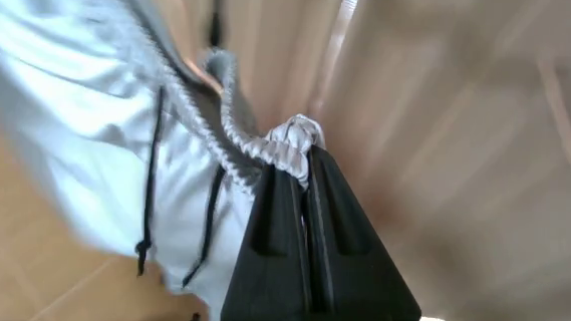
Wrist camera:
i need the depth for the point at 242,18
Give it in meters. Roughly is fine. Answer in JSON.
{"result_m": 0.68}
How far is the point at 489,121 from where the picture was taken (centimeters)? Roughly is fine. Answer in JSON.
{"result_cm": 54}
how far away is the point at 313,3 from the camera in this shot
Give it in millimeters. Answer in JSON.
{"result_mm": 580}
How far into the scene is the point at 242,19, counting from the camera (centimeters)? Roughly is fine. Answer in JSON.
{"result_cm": 68}
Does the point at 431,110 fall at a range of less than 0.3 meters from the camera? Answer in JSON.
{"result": false}
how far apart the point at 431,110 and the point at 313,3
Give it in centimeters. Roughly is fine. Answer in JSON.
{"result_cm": 28}
